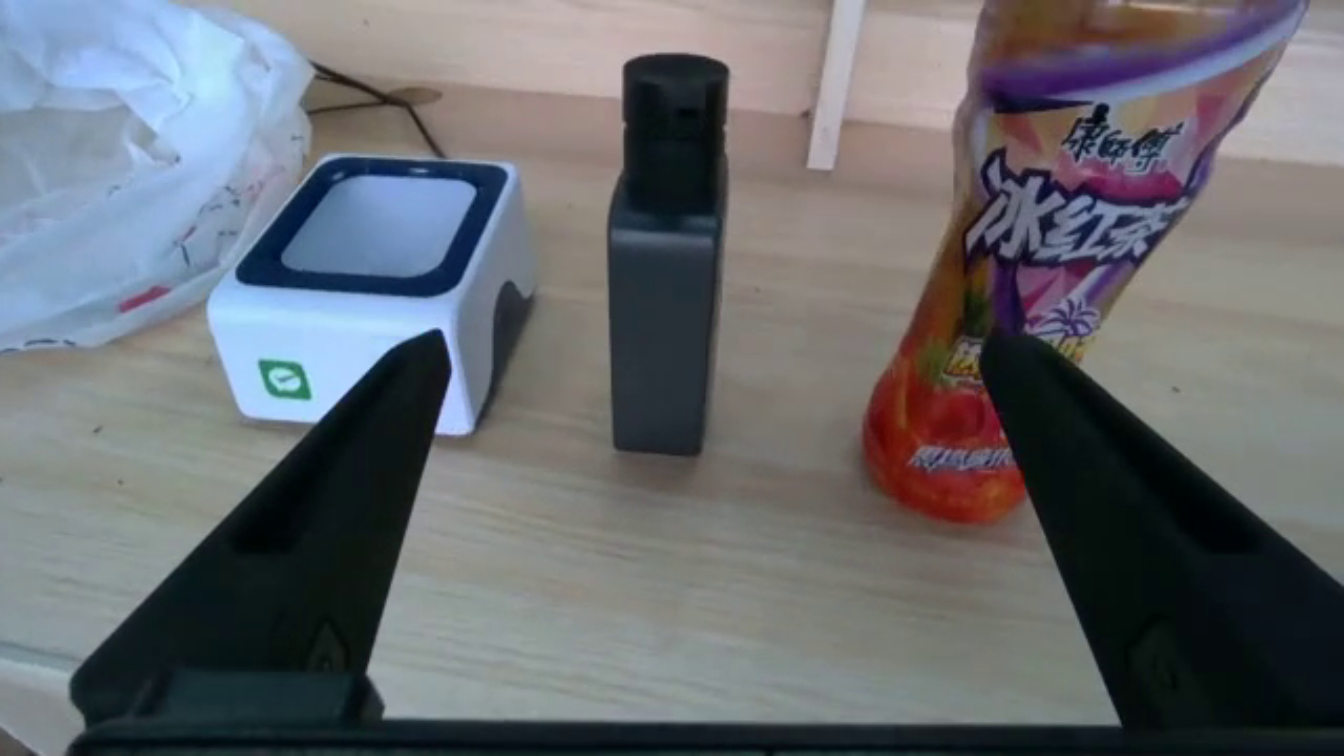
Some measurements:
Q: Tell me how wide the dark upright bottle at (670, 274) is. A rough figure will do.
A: 3 cm
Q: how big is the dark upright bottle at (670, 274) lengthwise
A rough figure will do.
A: 13 cm
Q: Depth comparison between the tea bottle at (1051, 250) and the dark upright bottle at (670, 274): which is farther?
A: the dark upright bottle
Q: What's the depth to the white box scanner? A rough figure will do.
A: 25 cm
